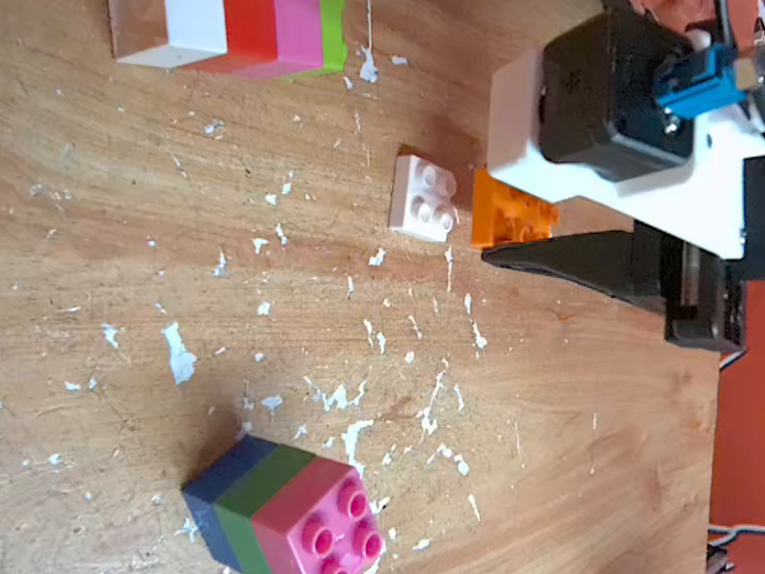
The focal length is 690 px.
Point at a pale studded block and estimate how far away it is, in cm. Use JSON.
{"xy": [424, 183], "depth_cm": 32.3}
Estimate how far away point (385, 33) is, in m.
0.302
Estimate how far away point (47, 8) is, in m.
0.195
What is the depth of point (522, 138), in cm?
18.3
